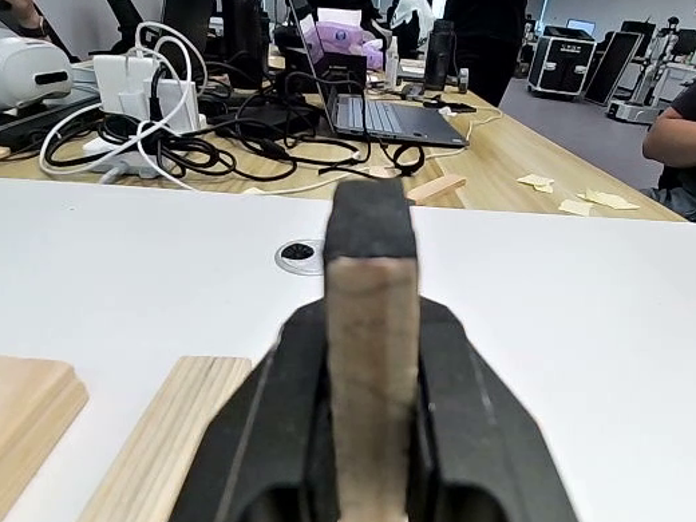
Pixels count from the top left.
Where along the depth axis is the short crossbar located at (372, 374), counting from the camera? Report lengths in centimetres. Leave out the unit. 6.1
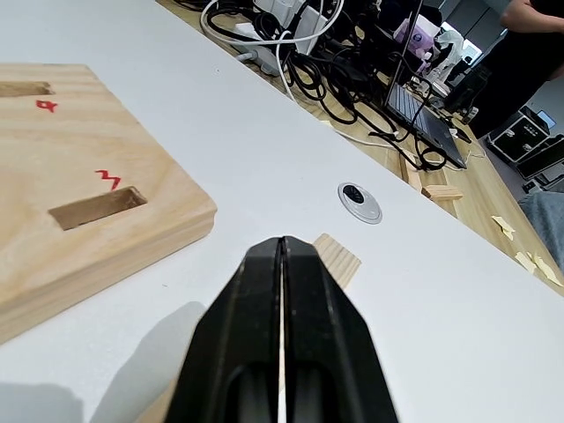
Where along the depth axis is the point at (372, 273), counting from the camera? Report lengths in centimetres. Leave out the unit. 22.9
